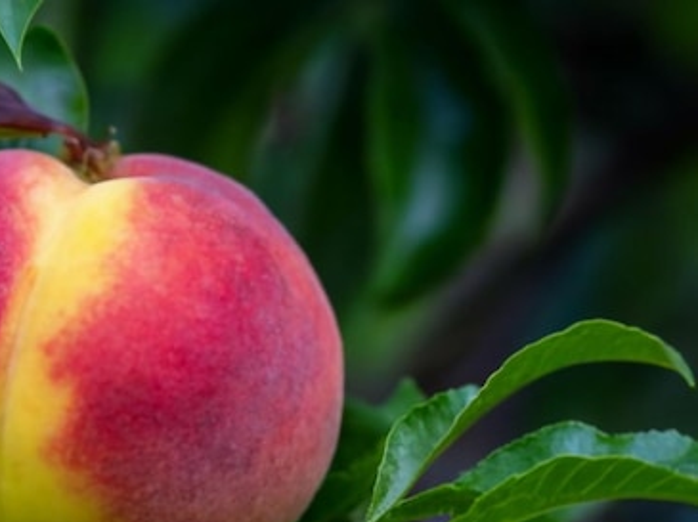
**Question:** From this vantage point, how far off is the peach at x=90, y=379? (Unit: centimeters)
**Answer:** 43.3

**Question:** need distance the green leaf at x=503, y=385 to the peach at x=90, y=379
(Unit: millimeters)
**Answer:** 62

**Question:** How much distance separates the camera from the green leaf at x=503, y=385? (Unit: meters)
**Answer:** 0.438

